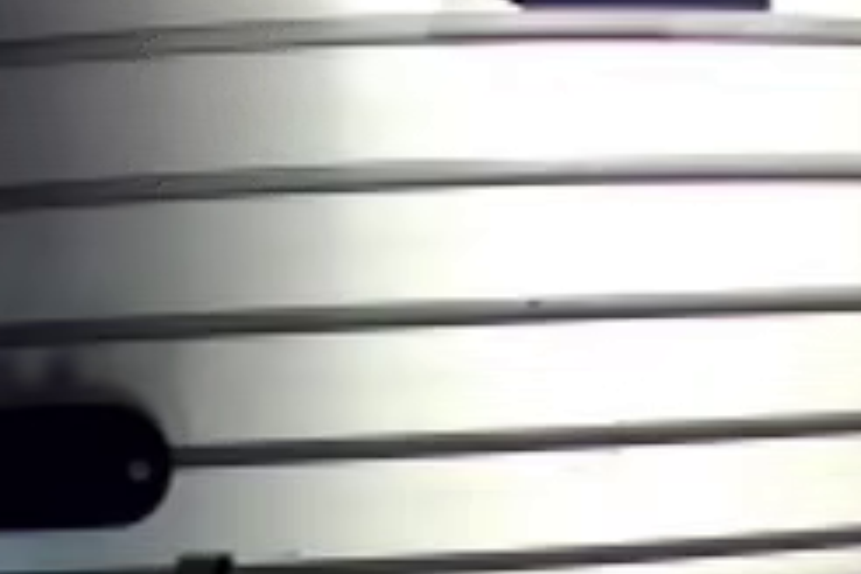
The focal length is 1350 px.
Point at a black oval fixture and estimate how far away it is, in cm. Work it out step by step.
Location: (5, 467)
Opposite edges: (31, 407), (31, 530)
Size in pixels = 530 - 407 = 123 px
Physical size ≈ 4.4 cm
Distance = focal length · physical size / size in pixels = 1350 · 4.4 / 123 = 48.3 cm
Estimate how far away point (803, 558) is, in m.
0.52
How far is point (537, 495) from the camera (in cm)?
49.9
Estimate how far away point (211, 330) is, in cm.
47.1
